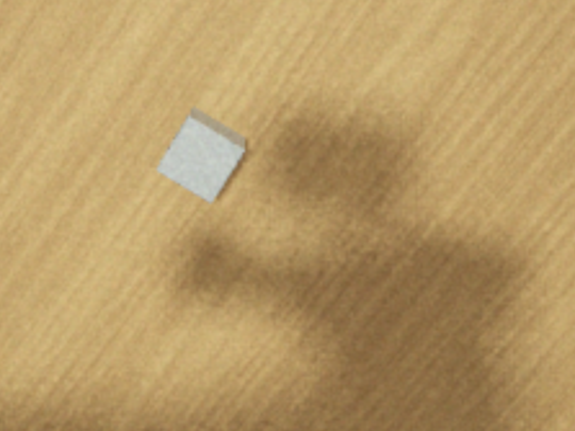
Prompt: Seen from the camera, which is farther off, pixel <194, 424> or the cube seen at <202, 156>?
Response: Pixel <194, 424>.

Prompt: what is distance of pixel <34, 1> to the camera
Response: 29.6 centimeters.

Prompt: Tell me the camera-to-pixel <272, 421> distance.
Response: 35.9 centimeters.

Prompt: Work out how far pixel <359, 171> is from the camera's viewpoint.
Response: 32.6 centimeters.

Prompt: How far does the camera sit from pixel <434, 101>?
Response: 31.9 centimeters.

